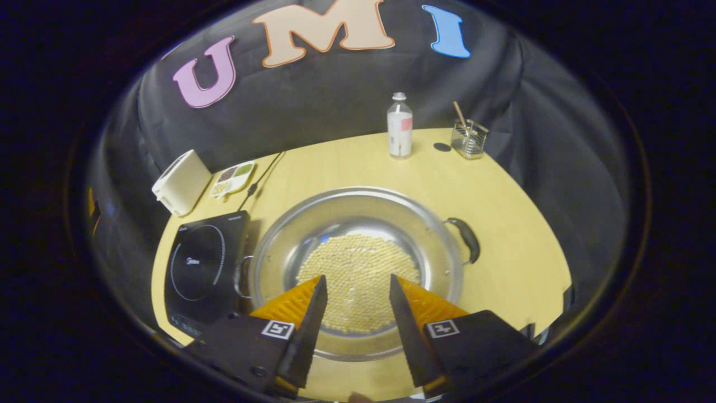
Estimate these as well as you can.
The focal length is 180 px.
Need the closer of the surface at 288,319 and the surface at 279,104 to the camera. the surface at 288,319
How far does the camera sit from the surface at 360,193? roughly 26.8 centimeters
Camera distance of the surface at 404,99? roughly 32.9 centimeters
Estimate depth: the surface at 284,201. roughly 39.5 centimeters
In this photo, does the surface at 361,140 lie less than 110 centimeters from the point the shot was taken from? yes
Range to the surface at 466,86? roughly 38.8 centimeters
